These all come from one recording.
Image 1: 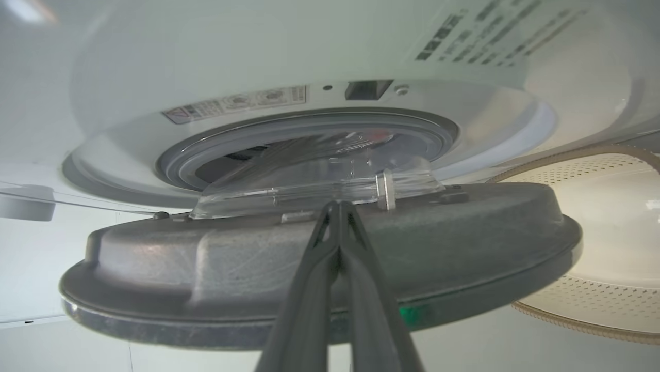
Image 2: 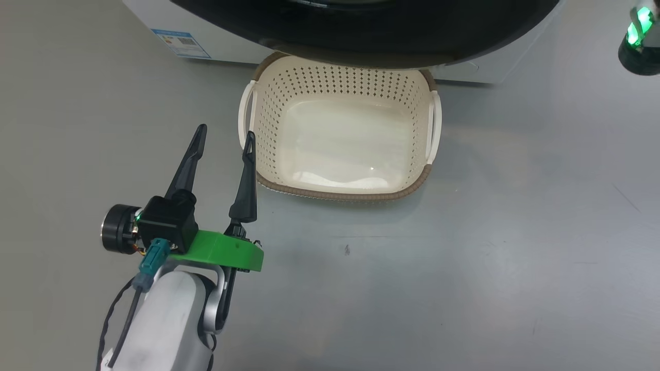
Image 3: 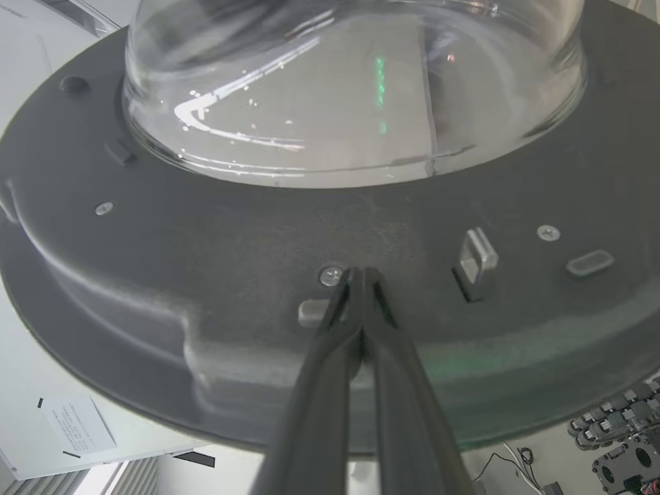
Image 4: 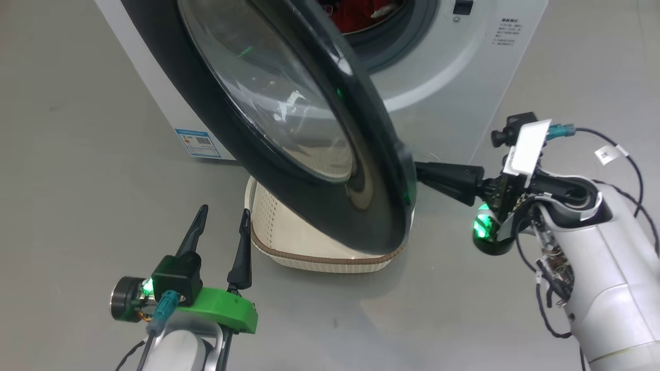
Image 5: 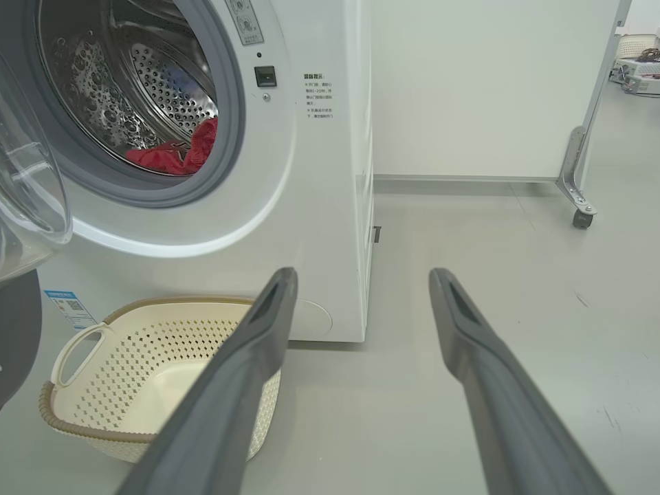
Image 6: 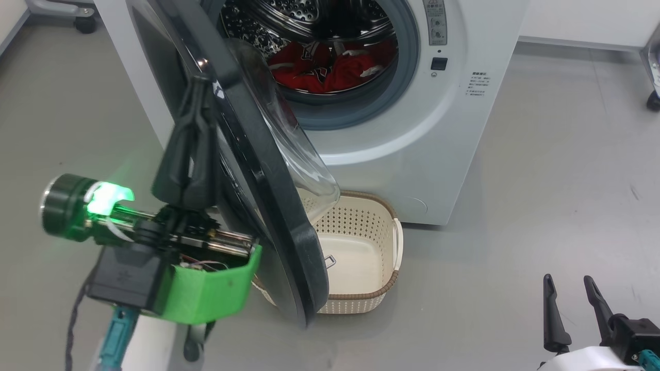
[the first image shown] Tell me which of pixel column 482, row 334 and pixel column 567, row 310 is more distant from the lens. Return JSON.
{"result": "pixel column 482, row 334"}
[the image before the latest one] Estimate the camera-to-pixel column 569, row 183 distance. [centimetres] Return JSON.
{"result_cm": 95}
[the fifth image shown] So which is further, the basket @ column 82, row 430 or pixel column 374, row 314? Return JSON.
{"result": "pixel column 374, row 314"}
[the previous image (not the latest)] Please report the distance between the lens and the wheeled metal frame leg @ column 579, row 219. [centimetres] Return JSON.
{"result_cm": 86}
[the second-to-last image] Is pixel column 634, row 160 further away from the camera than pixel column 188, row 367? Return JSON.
{"result": true}
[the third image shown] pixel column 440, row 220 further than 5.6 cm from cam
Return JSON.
{"result": true}
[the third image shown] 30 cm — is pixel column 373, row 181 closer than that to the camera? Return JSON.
{"result": true}
